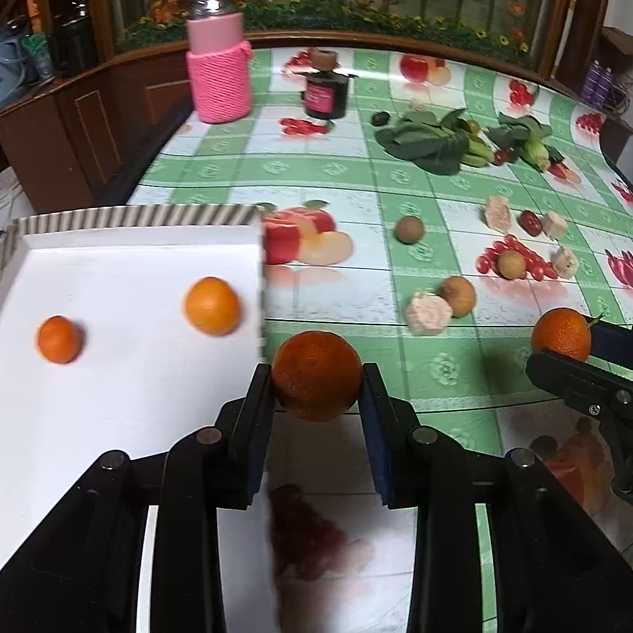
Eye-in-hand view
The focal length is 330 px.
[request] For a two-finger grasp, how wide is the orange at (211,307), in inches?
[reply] 1.4 inches.
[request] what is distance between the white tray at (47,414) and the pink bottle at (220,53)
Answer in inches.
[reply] 15.3 inches.
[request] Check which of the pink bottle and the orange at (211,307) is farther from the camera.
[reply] The pink bottle.
